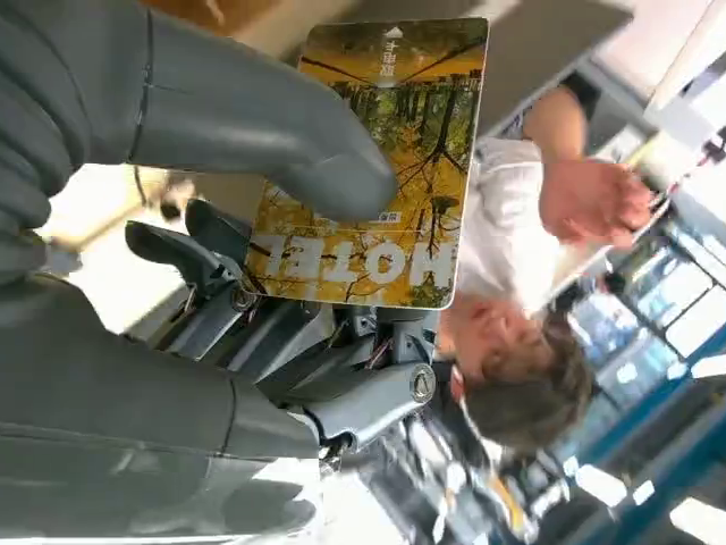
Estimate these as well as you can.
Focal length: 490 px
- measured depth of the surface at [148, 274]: 64.5 centimetres
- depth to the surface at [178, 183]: 54.9 centimetres
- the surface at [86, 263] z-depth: 56.1 centimetres
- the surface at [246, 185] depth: 42.1 centimetres
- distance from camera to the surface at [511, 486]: 199.4 centimetres
